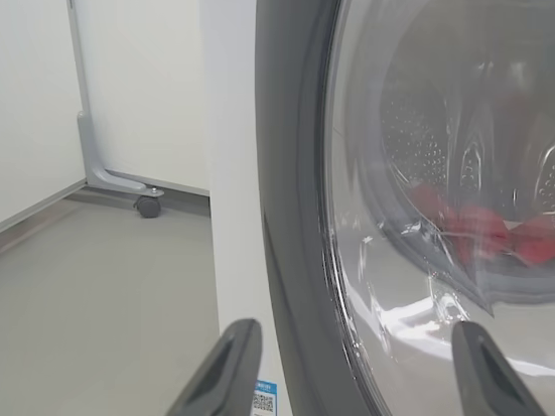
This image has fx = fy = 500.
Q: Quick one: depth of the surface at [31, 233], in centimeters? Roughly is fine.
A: around 108 cm
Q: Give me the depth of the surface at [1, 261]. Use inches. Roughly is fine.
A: around 39 in
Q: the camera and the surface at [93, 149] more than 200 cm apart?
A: no
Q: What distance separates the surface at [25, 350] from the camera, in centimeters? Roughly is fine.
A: around 77 cm
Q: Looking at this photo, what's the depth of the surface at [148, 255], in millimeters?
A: around 1022 mm
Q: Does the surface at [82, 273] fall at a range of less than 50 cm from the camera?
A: no
